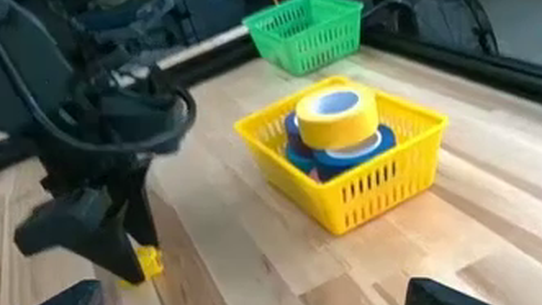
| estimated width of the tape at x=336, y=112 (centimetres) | 6 |
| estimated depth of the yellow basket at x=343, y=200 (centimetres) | 37 |
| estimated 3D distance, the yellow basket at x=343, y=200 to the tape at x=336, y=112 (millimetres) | 80 |
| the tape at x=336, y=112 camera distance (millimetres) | 411 |
